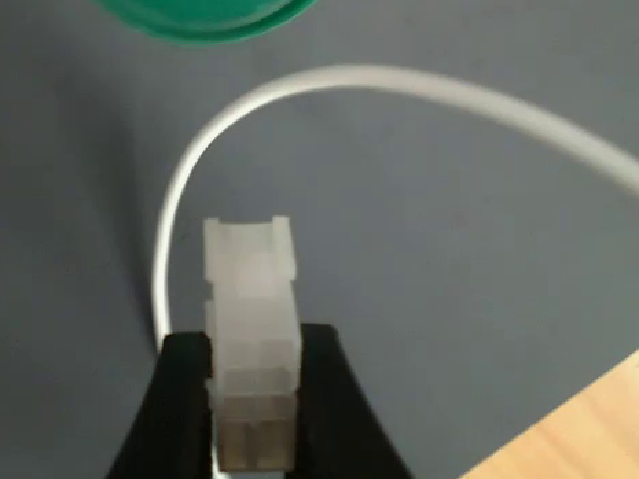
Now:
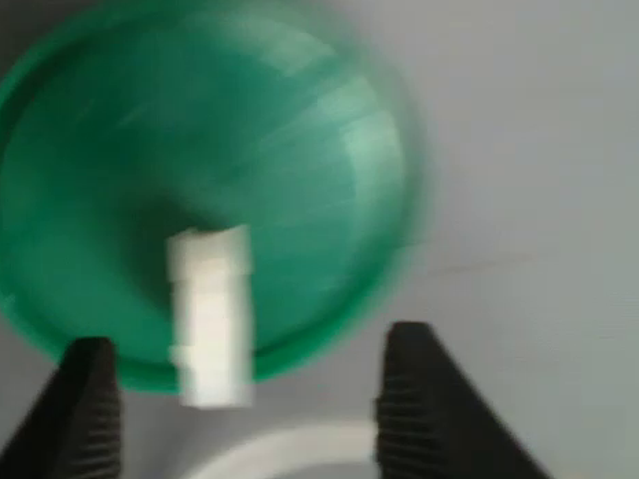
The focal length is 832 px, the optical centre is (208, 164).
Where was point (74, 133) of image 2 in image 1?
out of view
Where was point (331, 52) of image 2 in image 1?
out of view
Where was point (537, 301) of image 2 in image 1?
out of view
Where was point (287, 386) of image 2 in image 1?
[301, 53]
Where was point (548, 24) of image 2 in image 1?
out of view
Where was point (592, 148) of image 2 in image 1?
out of view
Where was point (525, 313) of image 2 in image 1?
out of view
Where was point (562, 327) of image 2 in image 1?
out of view
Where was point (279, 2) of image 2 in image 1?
out of view
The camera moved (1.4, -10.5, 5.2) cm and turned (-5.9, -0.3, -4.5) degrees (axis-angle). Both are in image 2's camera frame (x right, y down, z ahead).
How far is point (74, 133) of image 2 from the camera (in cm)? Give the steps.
In image 1: out of view, so can't triangulate
Estimated depth ≈ 15.4 cm
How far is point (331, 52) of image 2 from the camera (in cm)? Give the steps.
In image 1: out of view, so can't triangulate
Estimated depth ≈ 14.8 cm
